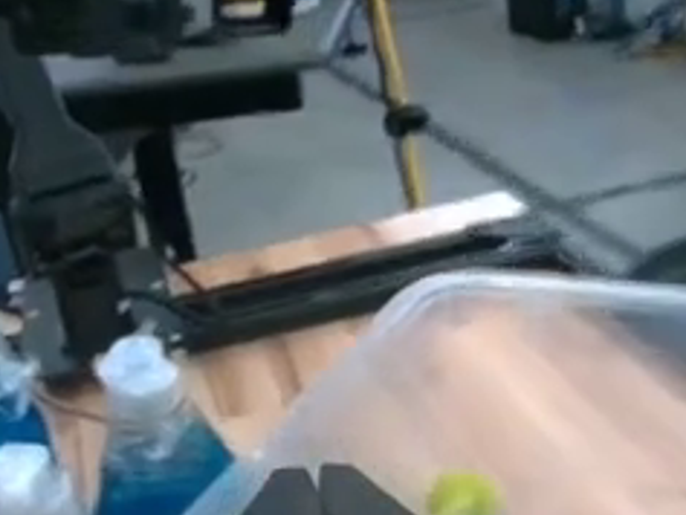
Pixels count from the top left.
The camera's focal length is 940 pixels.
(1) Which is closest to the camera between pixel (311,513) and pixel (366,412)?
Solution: Pixel (311,513)
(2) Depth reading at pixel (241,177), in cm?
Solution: Around 380.1 centimetres
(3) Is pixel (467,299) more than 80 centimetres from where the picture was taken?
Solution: No
